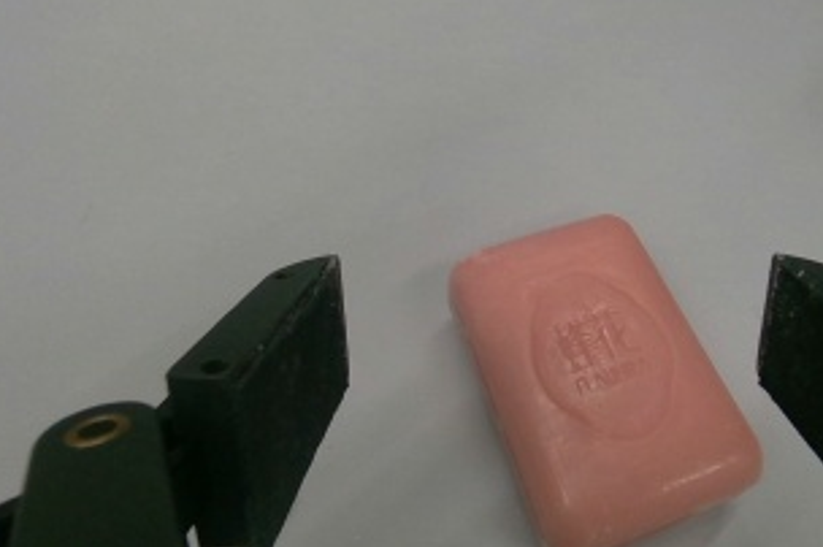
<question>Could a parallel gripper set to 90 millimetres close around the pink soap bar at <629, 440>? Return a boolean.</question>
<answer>True</answer>
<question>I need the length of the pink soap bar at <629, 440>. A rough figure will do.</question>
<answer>It measures roughly 7 centimetres.</answer>
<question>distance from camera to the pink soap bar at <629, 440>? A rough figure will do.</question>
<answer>That's 13 centimetres.</answer>
